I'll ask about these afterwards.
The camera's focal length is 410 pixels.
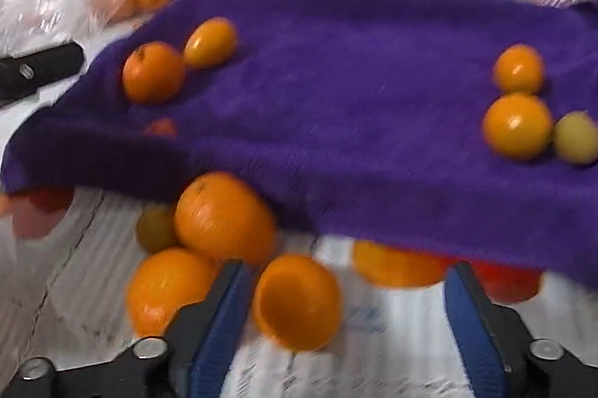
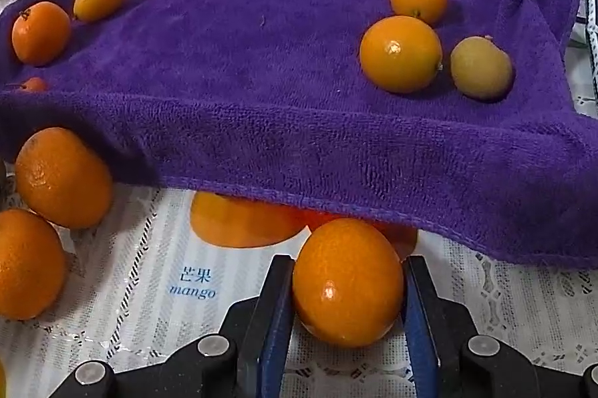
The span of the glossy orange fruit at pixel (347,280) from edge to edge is 1.2 inches.
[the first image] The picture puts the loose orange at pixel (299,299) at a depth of 5.2 inches.
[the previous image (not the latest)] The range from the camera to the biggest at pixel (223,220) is 5.8 inches.
